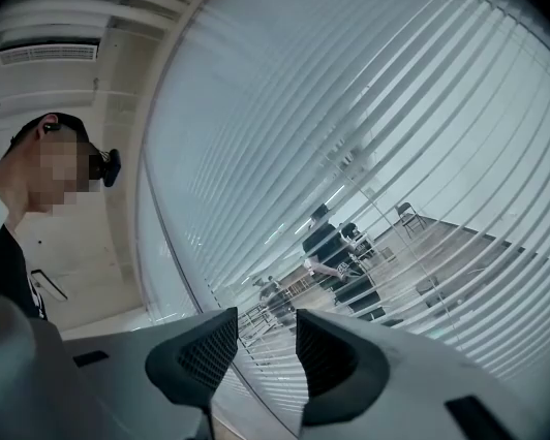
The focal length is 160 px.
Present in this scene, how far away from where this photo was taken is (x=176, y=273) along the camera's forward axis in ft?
1.630

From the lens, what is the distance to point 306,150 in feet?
0.646

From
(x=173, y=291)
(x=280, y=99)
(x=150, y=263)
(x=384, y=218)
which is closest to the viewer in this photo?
(x=384, y=218)

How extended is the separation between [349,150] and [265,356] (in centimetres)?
41.8

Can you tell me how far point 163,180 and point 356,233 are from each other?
0.641 meters

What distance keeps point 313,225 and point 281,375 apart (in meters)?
0.343

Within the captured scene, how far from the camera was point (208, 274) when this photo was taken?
368 millimetres

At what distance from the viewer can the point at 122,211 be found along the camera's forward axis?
1.144m

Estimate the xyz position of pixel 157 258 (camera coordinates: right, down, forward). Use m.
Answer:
(-0.617, 0.199, 0.682)

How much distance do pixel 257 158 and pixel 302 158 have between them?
0.255 feet

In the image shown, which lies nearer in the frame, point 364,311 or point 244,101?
point 364,311

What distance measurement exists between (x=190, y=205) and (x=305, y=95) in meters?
0.361

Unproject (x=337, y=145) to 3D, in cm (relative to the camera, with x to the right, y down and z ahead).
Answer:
(7.5, -9.0, 17.3)

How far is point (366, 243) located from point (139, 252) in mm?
1767

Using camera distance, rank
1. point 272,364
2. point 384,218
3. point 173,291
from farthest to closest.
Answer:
point 173,291 > point 272,364 > point 384,218

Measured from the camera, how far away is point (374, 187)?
6.13 inches

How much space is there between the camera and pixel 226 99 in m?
0.273

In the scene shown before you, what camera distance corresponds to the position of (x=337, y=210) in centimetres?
18.3

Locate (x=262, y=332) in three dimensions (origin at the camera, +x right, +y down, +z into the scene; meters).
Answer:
(-0.024, 0.231, 0.277)

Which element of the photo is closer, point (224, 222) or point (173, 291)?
point (224, 222)

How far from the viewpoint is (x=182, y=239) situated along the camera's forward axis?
440 mm

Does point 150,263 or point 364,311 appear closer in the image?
point 364,311

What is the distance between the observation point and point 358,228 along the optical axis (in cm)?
17.0
